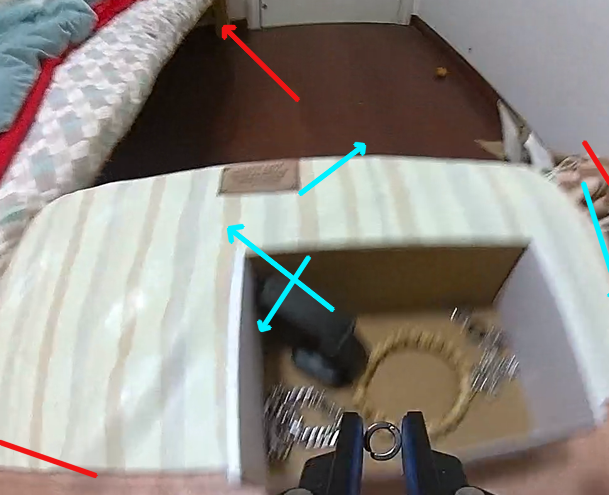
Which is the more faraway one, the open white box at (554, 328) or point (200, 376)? It would be point (200, 376).
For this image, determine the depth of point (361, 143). Roughly 46.3 inches.
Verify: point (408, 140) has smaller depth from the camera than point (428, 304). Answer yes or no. No
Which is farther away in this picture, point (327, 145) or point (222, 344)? point (327, 145)
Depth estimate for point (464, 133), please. Point (464, 133) sits about 48.3 inches away.
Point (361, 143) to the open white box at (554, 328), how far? Roughly 41.8 inches in a straight line.
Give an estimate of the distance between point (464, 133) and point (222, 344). ~48.6 inches
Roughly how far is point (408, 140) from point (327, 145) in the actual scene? Somewhere around 10.3 inches.
